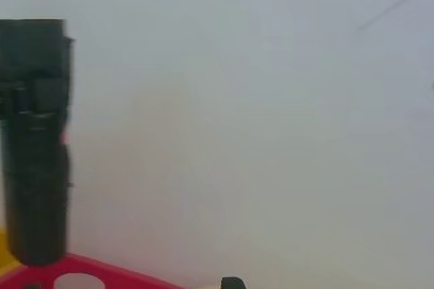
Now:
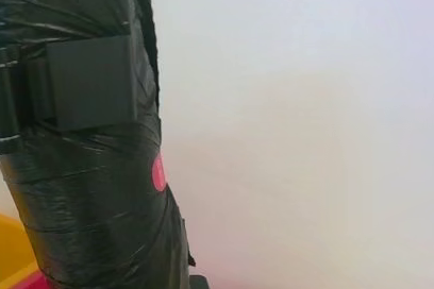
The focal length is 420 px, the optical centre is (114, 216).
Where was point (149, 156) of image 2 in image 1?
moved
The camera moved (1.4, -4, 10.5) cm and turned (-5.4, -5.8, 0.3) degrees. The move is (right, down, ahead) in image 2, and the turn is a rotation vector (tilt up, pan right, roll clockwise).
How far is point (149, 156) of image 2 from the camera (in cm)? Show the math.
In image 1: it moved, so can't triangulate
Depth: about 11.6 cm
